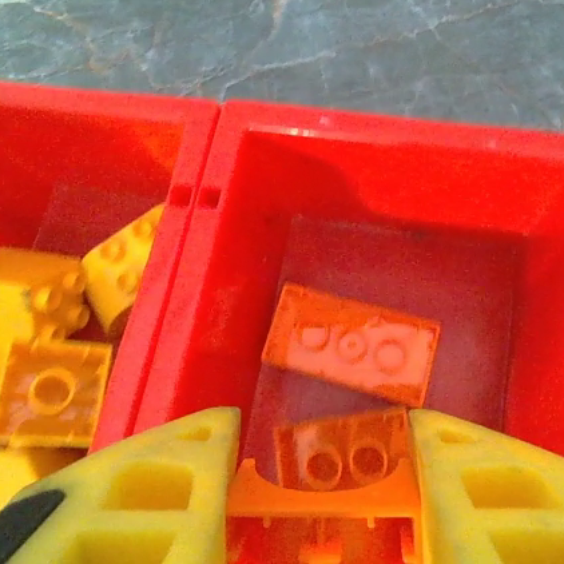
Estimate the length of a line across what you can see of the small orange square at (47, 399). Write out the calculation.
Actual size ≈ 3.2 cm
Edge pixels: (43, 445), (52, 343)
Size in the image = √((52 - 43)² + (445 - 343)²) = 102 px
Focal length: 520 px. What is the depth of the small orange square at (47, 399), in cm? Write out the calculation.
Distance = focal length · actual size / size in the image = 520 · 3.2 / 102 = 16.3 cm
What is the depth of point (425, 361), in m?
0.20
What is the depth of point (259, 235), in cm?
19.3
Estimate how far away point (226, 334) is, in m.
0.17
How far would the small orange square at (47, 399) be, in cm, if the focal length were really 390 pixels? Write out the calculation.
Distance = focal length · actual size / size in the image = 390 · 3.2 / 102 = 12.2 cm
